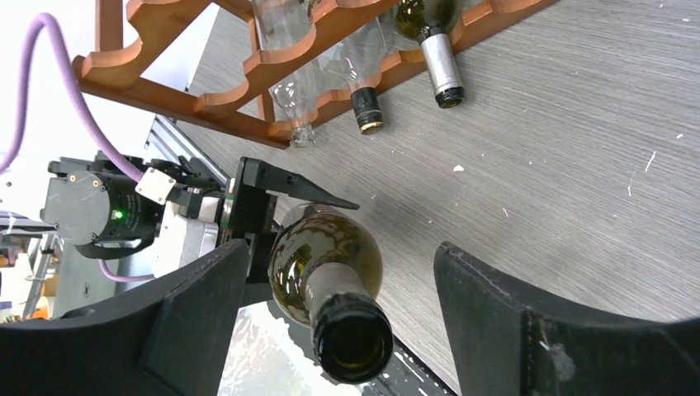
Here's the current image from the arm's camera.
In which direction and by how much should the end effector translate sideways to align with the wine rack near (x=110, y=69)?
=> Left by 20.3 cm.
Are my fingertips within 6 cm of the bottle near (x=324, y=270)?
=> Yep.
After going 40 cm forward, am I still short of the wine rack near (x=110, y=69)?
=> Nope.
